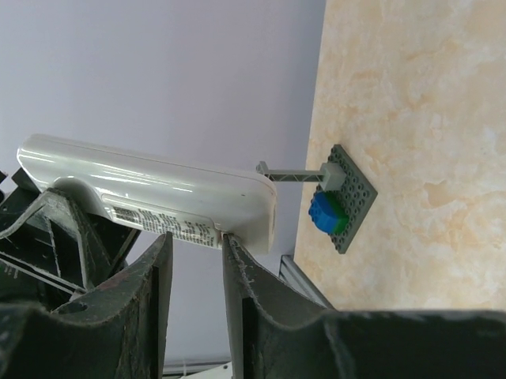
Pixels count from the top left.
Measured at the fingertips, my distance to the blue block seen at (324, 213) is 419 millimetres.
